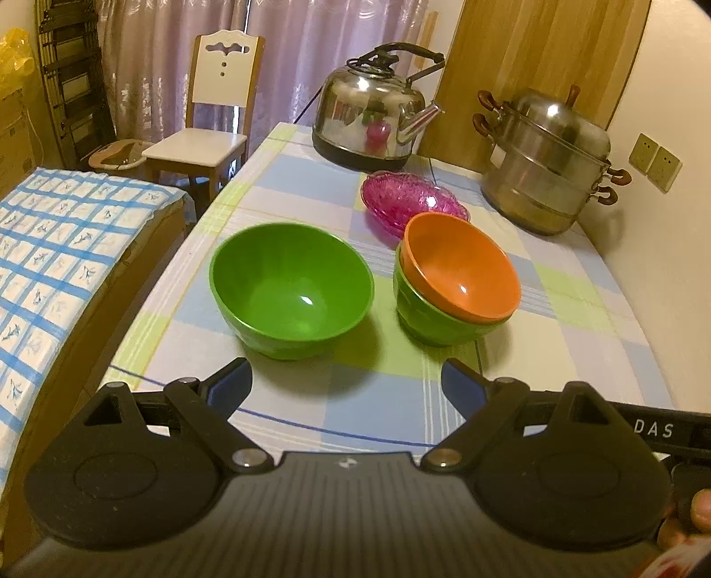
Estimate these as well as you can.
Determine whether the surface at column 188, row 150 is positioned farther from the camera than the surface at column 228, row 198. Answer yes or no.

Yes

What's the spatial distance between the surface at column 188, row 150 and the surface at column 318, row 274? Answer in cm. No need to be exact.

The distance is about 129 centimeters.

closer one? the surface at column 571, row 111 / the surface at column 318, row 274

The surface at column 318, row 274 is closer.

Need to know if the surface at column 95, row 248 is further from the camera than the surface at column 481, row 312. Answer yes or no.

Yes

